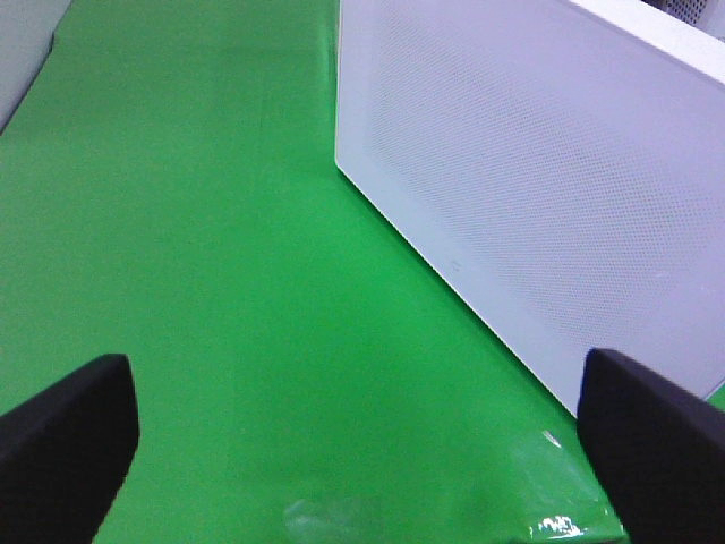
depth of the surface at (571, 117): 29.8 cm.
closer to camera (the surface at (380, 333) vs the surface at (292, 134)): The surface at (380, 333).
the surface at (343, 235) camera range: 50.4 cm.
the surface at (585, 244) depth estimate: 32.3 cm.
distance between the surface at (343, 235) and the surface at (571, 117): 24.9 cm.
the surface at (495, 248) z distance from camera: 39.4 cm.
the surface at (634, 254) camera range: 29.6 cm.
